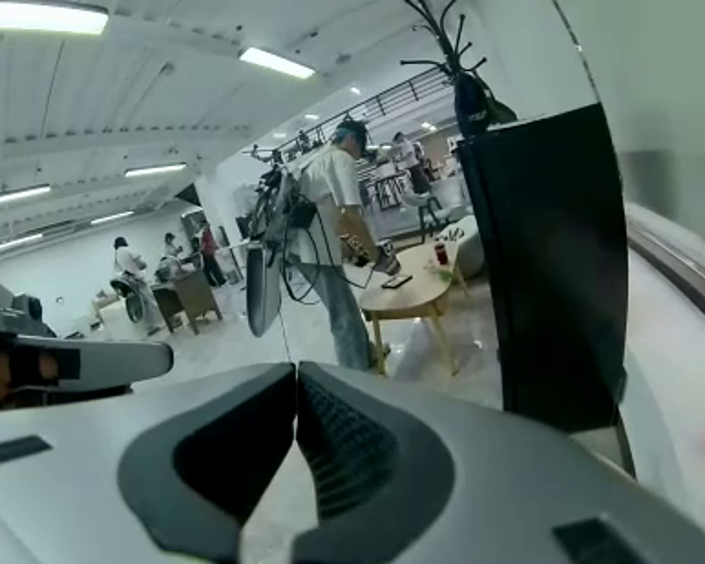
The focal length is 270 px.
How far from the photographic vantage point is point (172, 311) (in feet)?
11.434

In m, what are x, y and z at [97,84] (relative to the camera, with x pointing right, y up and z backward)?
(-2.345, 1.792, -1.487)

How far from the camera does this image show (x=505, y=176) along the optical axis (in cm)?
64.2

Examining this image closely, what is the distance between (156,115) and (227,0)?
6.524ft

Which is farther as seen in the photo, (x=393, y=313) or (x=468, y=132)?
(x=393, y=313)

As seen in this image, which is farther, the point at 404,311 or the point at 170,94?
the point at 170,94

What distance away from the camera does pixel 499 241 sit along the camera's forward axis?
28.35 inches

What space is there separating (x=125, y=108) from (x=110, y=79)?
2.090ft

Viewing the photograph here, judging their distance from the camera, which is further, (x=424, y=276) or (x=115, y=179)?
(x=115, y=179)

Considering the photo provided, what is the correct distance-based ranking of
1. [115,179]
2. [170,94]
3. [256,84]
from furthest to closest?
[115,179] → [256,84] → [170,94]

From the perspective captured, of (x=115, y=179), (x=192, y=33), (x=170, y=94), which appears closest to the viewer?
(x=192, y=33)

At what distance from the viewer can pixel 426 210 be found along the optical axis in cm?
306.7

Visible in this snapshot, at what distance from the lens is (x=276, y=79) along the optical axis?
9.786 feet

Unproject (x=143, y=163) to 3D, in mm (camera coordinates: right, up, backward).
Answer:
(-3678, 2027, -3722)

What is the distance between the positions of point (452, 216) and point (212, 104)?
11.328 feet

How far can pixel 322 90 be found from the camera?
3496 millimetres

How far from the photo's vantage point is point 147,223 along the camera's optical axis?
4.201m

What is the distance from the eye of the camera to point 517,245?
70.3cm

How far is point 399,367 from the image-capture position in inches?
64.75

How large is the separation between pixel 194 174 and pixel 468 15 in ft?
14.787

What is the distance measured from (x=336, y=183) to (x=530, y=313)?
938 mm

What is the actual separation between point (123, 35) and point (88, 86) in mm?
900

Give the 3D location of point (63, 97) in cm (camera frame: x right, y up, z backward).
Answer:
(-266.5, 164.4, -134.0)
